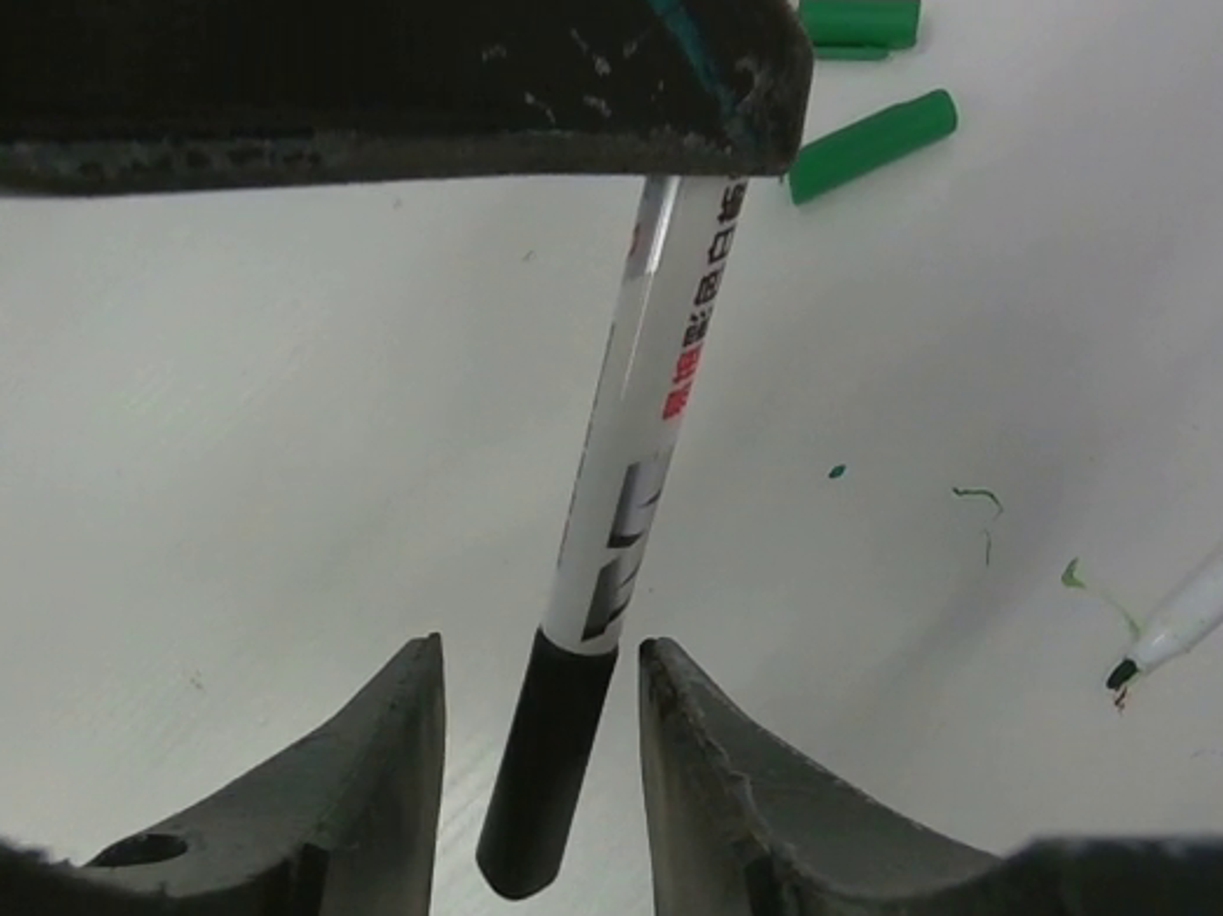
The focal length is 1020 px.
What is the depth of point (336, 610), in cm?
25.2
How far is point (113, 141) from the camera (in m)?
0.07
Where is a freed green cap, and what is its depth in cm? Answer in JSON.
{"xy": [917, 120], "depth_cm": 23.6}
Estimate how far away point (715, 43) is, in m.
0.09
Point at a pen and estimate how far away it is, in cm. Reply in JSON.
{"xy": [689, 207], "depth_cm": 10.2}
